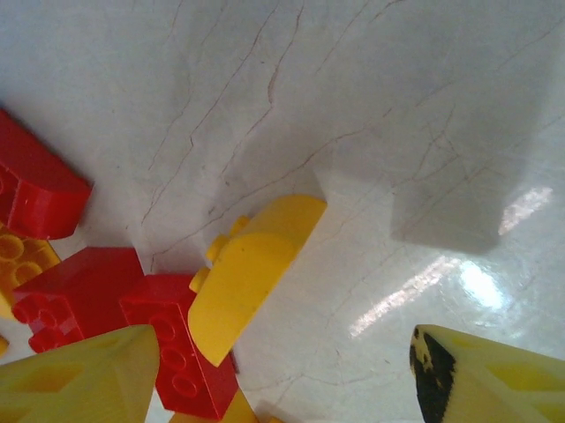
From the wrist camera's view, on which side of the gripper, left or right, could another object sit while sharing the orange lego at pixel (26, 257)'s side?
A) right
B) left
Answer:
B
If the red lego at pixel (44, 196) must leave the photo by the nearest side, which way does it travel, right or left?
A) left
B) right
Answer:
A
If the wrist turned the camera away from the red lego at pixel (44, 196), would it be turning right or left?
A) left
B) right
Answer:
B
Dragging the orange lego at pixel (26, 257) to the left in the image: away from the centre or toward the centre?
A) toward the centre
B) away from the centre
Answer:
B
